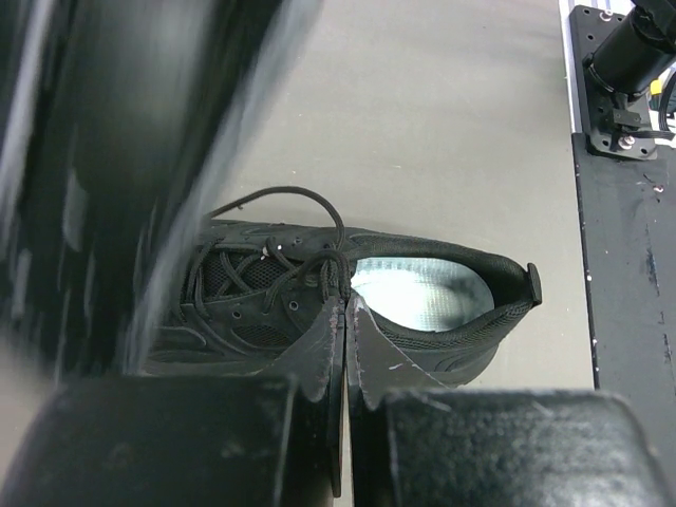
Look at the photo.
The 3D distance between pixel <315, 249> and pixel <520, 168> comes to 26 centimetres.
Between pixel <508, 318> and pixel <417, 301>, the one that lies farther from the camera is pixel <417, 301>.
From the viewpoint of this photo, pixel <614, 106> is 41 centimetres away.
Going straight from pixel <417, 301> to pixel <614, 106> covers 32 centimetres.
